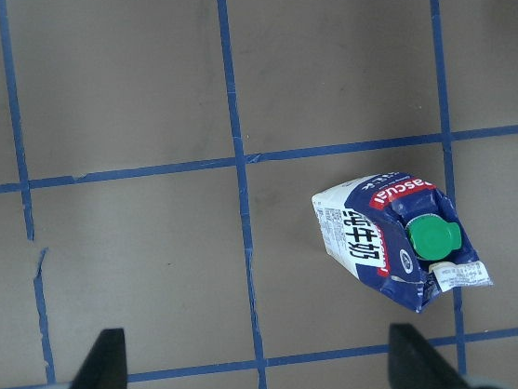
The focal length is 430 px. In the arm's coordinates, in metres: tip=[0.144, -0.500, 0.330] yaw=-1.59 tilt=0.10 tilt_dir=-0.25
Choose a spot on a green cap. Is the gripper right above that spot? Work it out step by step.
Green cap: at (436, 237)
Going straight down, the gripper lands at: (229, 230)
Gap right in the picture: about 0.141 m
Gap up in the picture: about 0.014 m
Picture right, in the arm's axes = (cos(yaw), sin(yaw)) = (cos(-1.59), sin(-1.59)) = (-0.019, -1.000)
Picture up, in the arm's axes = (-sin(yaw), cos(yaw)) = (1.000, -0.019)
Move = gap right * picture right + gap up * picture up = 0.141 * (-0.019, -1.000) + 0.014 * (1.000, -0.019) = (0.011, -0.141) m
New position = tip + move = (0.144, -0.500) + (0.011, -0.141) = (0.155, -0.641) m
Length of the move = sqrt(0.011^2 + (-0.141)^2) = 0.141 m
Lined up (within 0.02 m)? 0.141 >= 0.02, so no
